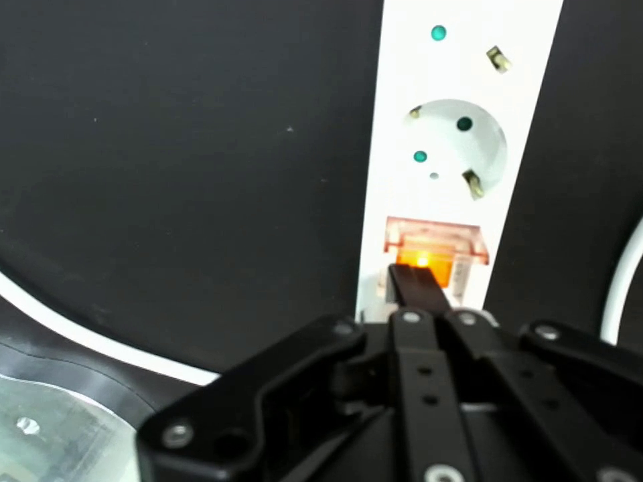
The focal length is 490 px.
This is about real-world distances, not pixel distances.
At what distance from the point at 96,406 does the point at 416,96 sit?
0.263 m

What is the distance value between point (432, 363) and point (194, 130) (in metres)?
0.157

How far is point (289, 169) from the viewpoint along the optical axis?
21.6 cm

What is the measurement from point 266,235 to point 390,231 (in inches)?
3.09

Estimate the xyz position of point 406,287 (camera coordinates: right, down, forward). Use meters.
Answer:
(0.026, 0.014, 0.149)

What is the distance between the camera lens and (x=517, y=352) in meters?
0.106

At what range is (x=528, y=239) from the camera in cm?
21.3

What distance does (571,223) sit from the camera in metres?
0.206

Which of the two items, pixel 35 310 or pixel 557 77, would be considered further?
pixel 35 310

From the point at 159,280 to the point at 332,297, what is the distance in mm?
94

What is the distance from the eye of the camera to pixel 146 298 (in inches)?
10.67

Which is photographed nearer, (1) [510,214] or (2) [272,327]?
(1) [510,214]

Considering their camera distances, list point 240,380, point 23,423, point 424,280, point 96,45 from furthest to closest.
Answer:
point 23,423 > point 96,45 > point 424,280 > point 240,380

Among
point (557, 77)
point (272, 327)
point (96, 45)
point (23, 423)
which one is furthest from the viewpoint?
point (23, 423)

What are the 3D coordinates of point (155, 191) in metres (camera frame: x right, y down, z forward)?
(-0.079, -0.023, 0.235)

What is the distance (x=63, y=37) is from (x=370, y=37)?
127 mm

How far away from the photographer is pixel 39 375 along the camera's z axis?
0.992 ft

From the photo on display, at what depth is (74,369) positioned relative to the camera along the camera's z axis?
0.310 m

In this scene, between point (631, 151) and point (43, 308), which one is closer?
point (631, 151)

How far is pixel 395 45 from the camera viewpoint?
0.501ft

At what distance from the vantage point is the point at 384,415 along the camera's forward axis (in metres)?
0.096

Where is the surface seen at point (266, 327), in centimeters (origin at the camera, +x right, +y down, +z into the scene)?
(-3.0, 4.7, 26.5)

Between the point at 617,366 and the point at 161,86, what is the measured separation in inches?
7.48
